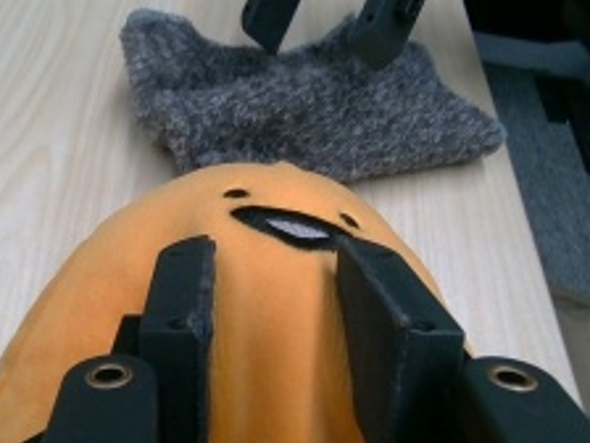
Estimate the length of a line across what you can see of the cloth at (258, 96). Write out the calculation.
Physical size ≈ 16.6 cm
Edges: (132, 90), (471, 107)
Apparent size = sqrt((471 - 132)^2 + (107 - 90)^2) = 339 px
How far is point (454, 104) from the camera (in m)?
0.278
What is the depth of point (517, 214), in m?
0.269
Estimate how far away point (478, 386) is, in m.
0.070
